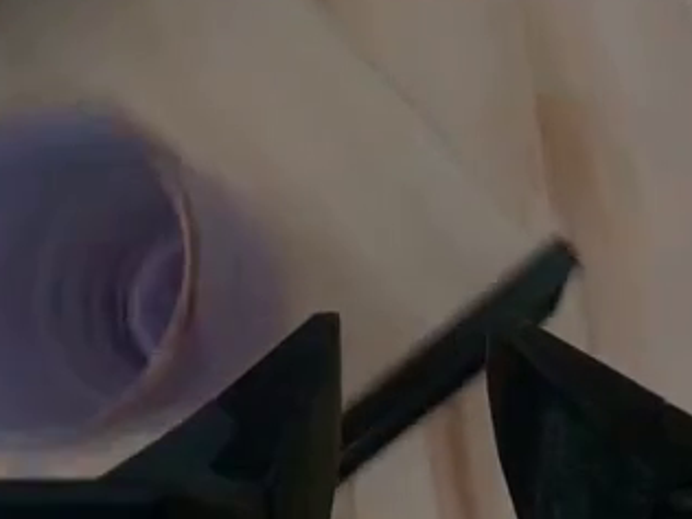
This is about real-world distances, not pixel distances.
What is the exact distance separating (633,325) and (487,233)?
166 mm

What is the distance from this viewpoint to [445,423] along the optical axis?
0.375 meters

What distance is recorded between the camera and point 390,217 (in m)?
0.245

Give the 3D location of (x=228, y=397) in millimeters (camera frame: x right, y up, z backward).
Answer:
(-13, -15, -78)

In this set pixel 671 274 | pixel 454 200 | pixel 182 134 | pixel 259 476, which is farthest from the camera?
pixel 671 274

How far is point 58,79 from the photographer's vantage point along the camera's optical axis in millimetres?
283

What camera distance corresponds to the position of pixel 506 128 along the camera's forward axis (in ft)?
1.287

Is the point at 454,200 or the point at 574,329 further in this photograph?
the point at 574,329

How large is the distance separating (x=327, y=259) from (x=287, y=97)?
6.4 cm

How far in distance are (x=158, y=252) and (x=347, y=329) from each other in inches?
2.97

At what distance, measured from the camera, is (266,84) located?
26.4 cm

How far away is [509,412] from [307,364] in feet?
0.098

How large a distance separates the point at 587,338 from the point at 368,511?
0.145 metres

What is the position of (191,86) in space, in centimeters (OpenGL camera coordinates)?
(-5.9, 6.6, -27.0)

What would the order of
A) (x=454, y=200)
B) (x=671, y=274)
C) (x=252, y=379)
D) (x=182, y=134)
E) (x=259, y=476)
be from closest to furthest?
(x=259, y=476)
(x=252, y=379)
(x=454, y=200)
(x=182, y=134)
(x=671, y=274)

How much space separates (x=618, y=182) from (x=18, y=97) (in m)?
0.293

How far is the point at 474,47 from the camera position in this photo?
0.403m

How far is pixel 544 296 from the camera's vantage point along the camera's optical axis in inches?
8.09

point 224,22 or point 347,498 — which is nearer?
point 224,22

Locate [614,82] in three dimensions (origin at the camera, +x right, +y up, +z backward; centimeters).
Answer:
(14.8, 9.8, -38.4)

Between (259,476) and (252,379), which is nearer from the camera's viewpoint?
(259,476)

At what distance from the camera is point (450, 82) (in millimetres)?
403

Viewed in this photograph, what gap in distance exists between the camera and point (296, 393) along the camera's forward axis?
7.8cm
